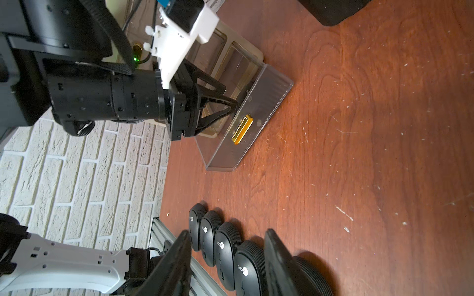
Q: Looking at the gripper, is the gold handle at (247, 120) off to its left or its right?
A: right
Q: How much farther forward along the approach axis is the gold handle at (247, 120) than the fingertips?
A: roughly 190 mm
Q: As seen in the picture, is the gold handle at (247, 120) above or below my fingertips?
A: above
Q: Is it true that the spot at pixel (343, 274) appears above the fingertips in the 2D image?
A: no
